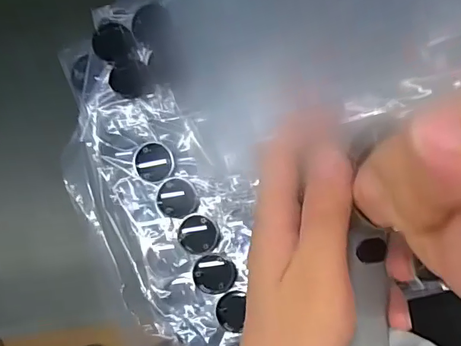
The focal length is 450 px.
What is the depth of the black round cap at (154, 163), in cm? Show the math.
Opposite edges: (154, 143), (154, 183)
Actual span ≈ 2.9 cm
Apparent span = 183 - 143 = 40 px
Distance = focal length × actual span / apparent span = 450 × 2.9 / 40 = 32.6 cm
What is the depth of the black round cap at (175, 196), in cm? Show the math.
Opposite edges: (156, 200), (198, 200)
Actual span ≈ 3.1 cm
Apparent span = 198 - 156 = 42 px
Distance = focal length × actual span / apparent span = 450 × 3.1 / 42 = 33.2 cm
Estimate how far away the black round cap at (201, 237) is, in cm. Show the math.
Opposite edges: (177, 235), (220, 235)
Actual span ≈ 3.2 cm
Apparent span = 220 - 177 = 43 px
Distance = focal length × actual span / apparent span = 450 × 3.2 / 43 = 33.5 cm
